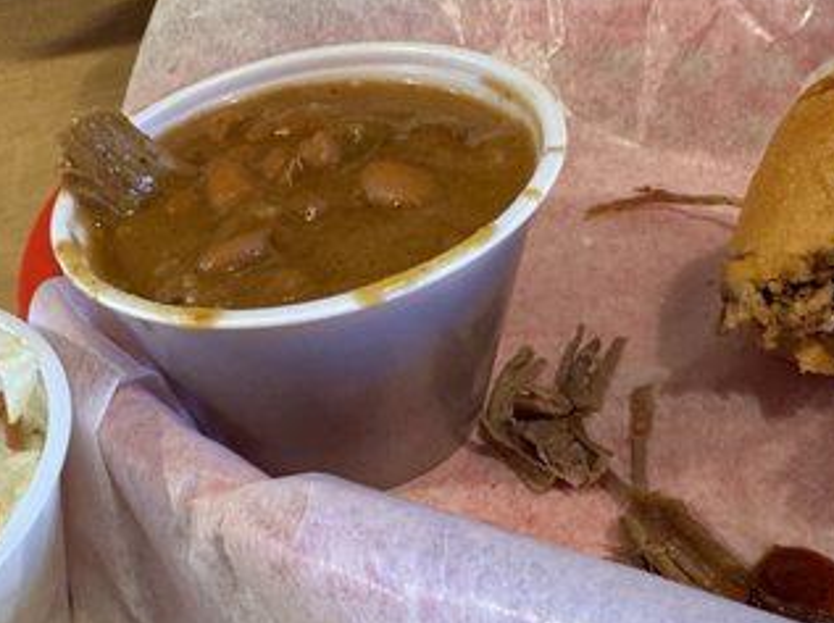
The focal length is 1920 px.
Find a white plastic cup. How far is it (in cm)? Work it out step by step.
Location: (348, 343)
Edges: (232, 442), (522, 74)
Size in the image = sqrt((522 - 232)^2 + (442 - 74)^2) = 469 px
Actual size ≈ 7.3 cm
Distance from the camera = focal length * actual size / size in the image = 1920 * 7.3 / 469 = 29.9 cm
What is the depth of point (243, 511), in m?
0.261
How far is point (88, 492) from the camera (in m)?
0.294
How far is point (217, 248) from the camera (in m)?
0.296
